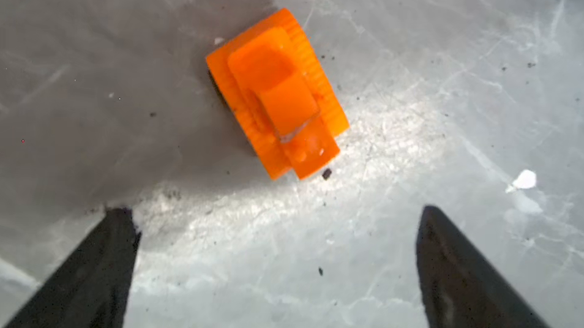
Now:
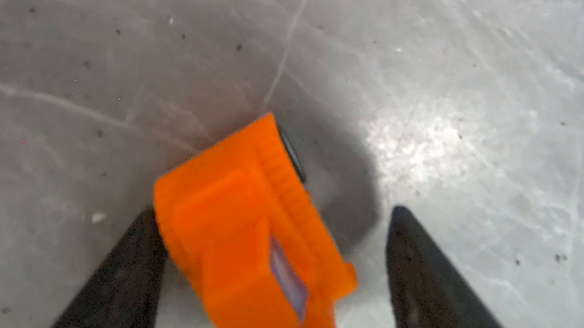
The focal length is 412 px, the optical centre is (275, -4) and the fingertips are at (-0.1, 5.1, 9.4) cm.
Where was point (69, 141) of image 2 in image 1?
out of view
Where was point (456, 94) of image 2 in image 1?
out of view
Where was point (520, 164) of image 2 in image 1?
out of view
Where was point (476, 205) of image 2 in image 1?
[474, 27]
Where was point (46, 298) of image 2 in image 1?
[181, 105]
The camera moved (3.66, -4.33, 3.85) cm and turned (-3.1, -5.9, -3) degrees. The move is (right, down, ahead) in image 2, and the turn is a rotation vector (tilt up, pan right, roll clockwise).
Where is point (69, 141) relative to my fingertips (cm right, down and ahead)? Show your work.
Match in image 1: out of view, so can't triangulate
Depth: about 9.5 cm
Right of the camera: about -4.7 cm
Down from the camera: about 3.1 cm
Offset = (right, down, depth) - fingertips = (-4.7, 3.1, 9.5) - (-0.1, 5.1, 9.4) = (-4.6, -2.0, 0.1) cm
Would closing now pinch that exact spot? maybe
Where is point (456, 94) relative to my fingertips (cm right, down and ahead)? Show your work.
Match in image 1: out of view, so can't triangulate
Depth: about 10.2 cm
Right of the camera = (x - centre x) * depth / focal length = (456 - 275) * 10.2 / 412 = 4.5 cm
Down from the camera = (y - centre y) * depth / focal length = (94 - (-4)) * 10.2 / 412 = 2.4 cm
Offset = (right, down, depth) - fingertips = (4.5, 2.4, 10.2) - (-0.1, 5.1, 9.4) = (4.6, -2.7, 0.8) cm
Would closing now pinch that exact spot? no
